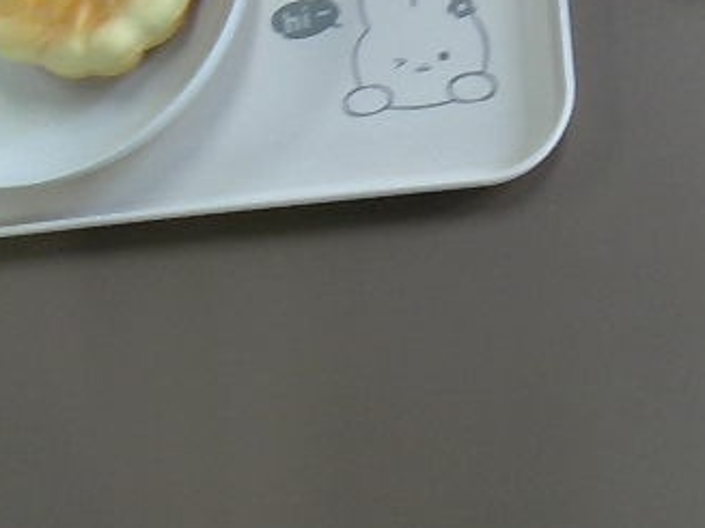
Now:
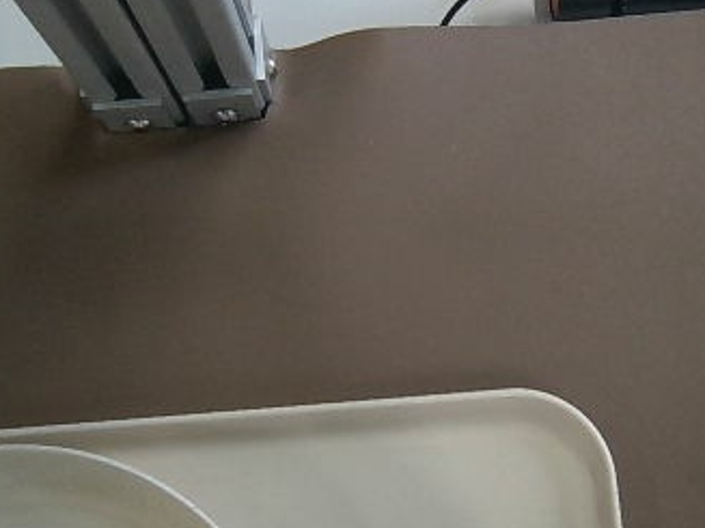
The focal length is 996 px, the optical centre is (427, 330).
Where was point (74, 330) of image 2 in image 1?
out of view
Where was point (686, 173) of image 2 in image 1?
out of view
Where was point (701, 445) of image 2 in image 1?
out of view
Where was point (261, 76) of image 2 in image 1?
out of view
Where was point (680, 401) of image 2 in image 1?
out of view
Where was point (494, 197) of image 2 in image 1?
out of view
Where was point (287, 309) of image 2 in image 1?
out of view
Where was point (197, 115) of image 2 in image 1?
out of view
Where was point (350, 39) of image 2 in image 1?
out of view
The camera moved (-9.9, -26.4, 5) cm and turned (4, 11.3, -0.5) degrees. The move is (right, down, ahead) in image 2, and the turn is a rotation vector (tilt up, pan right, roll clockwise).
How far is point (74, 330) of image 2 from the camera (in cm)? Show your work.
Same point in image 1: out of view, so can't triangulate
Depth ~ 37.8 cm
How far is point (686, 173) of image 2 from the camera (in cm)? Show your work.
Same point in image 1: out of view, so can't triangulate
Depth ~ 39.0 cm
